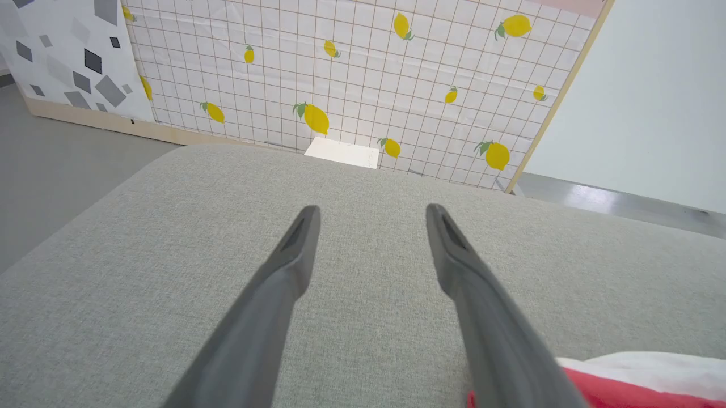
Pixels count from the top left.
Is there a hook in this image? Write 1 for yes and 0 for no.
0
Can you tell how far the lemon-print screen at [341, 74] is from the camera (centimetres)? Not visible? Then just say missing.
Approximately 78.2 cm
Which is closer to the camera if you compare the spot at [104, 357] and the spot at [444, 269]?
The spot at [444, 269]
